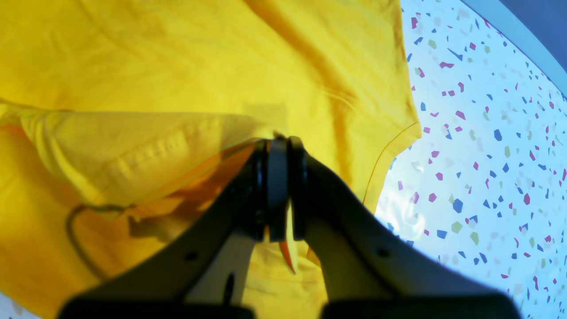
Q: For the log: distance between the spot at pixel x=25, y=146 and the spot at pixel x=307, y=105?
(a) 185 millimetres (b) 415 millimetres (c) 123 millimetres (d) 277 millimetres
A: a
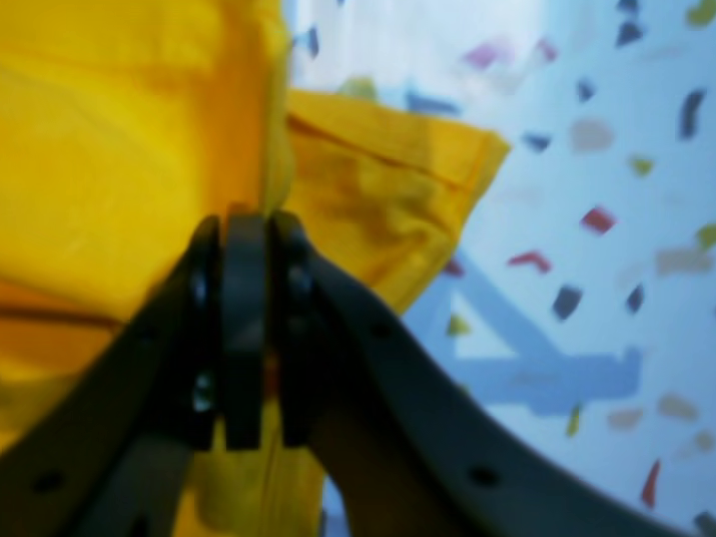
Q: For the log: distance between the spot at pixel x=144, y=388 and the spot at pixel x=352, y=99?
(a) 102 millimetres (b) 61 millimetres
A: a
